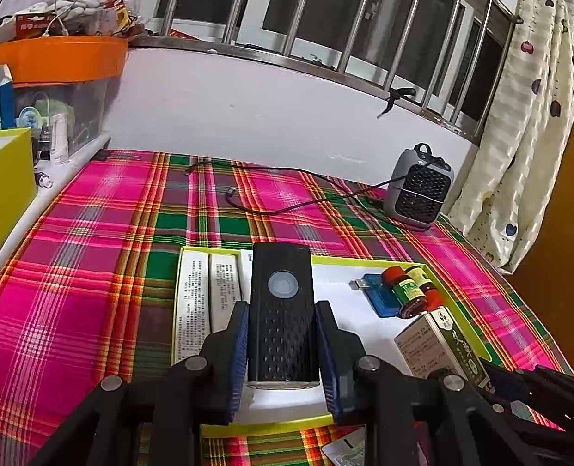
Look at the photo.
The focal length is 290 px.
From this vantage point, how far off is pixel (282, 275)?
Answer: 0.123 meters.
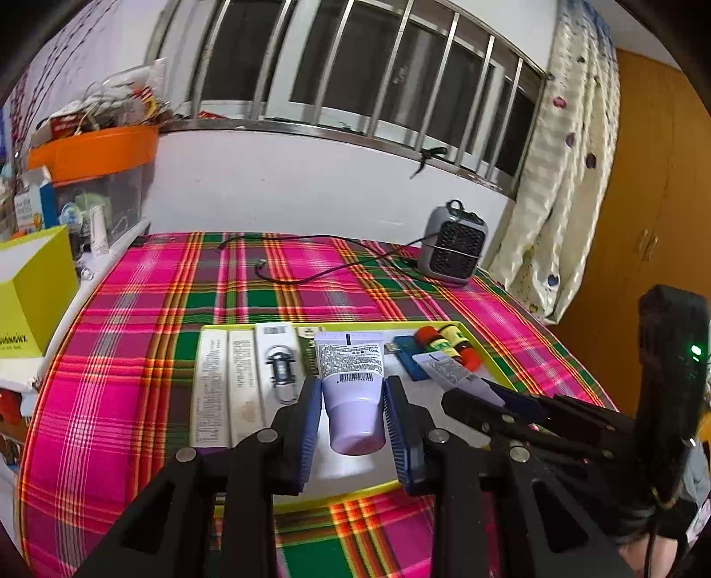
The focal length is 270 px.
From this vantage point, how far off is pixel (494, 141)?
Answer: 0.686 meters.
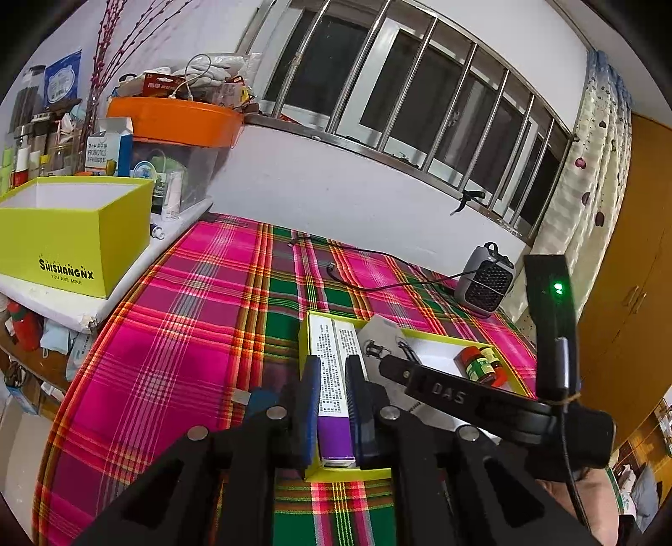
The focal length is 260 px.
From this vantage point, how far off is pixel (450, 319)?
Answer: 0.424 meters.
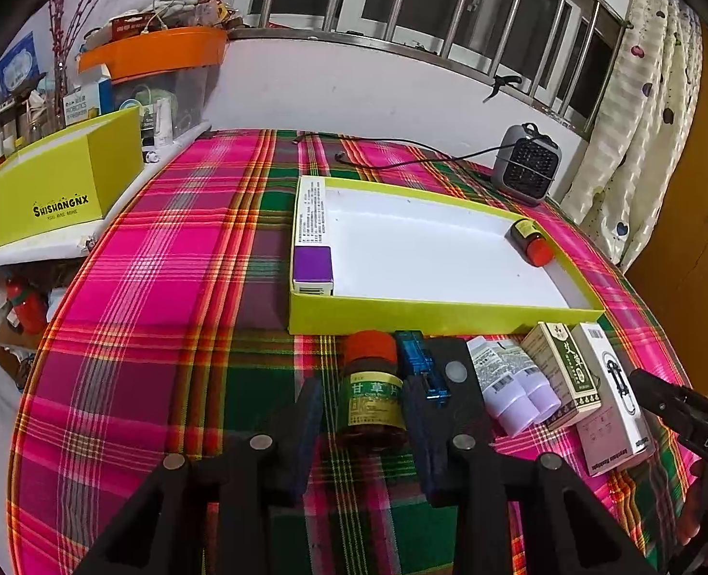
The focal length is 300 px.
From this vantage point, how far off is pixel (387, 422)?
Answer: 0.112 meters.
